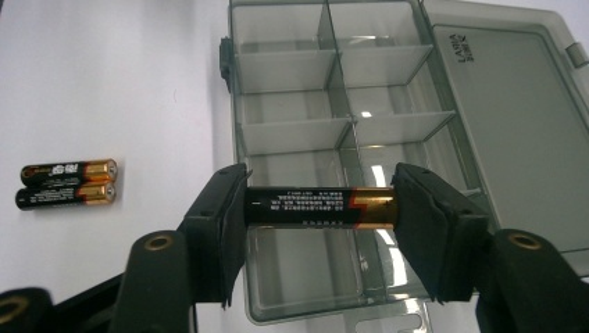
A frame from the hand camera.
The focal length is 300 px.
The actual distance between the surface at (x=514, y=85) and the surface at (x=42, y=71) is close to 35.8 centimeters.
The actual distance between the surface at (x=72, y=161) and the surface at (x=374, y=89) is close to 20.8 centimeters.
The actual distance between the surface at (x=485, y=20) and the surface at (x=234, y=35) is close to 21.0 centimeters.
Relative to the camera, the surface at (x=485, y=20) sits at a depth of 25.0 centimeters.
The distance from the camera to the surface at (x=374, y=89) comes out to 22.7 centimeters.
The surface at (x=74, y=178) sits 17.9 centimeters from the camera.
